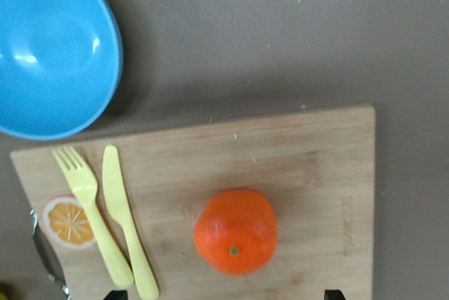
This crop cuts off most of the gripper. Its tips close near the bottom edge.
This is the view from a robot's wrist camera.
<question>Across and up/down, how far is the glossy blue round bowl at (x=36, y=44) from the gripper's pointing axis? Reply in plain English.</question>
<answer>Aligning the claw with the glossy blue round bowl at (x=36, y=44) in the end effector's frame takes 162 mm left and 156 mm up.</answer>
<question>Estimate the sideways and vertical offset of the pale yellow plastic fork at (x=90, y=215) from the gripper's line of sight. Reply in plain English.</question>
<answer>Jog 141 mm left and 7 mm up.</answer>
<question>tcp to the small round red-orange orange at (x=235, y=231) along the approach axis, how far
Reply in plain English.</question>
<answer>Something like 103 mm.</answer>
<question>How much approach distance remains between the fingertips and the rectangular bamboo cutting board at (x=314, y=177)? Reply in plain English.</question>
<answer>I'd say 151 mm.</answer>
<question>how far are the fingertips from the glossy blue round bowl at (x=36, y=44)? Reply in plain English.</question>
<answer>The glossy blue round bowl at (x=36, y=44) is 253 mm away.</answer>
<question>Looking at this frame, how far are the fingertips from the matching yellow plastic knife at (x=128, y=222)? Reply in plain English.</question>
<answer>My estimate: 190 mm.</answer>
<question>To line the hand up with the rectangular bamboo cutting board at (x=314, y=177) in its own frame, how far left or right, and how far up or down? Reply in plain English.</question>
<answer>In the gripper frame, pointing the fingers straight at the rectangular bamboo cutting board at (x=314, y=177) calls for a shift of 72 mm right and 44 mm up.</answer>
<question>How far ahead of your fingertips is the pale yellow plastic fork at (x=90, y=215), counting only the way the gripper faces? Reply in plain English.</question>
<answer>152 mm from the fingertips.</answer>
